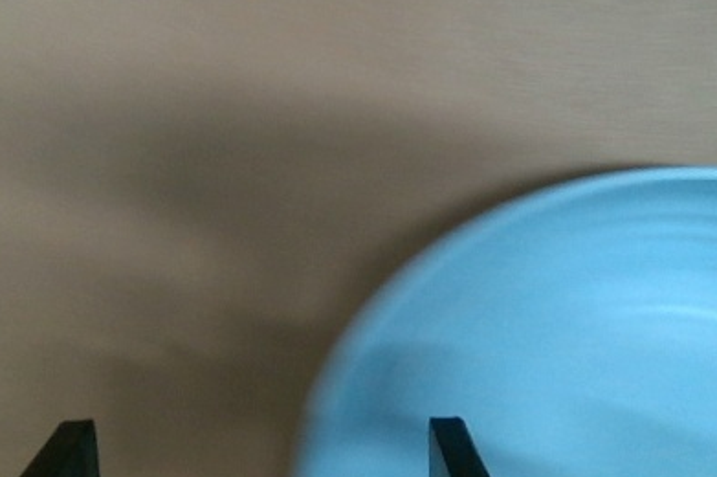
How far from the camera would you say the blue plate located at column 673, row 362 is?
I'd say 18.5 centimeters.
The gripper must shift which way to line up with the blue plate located at column 673, row 362, left or right?
right
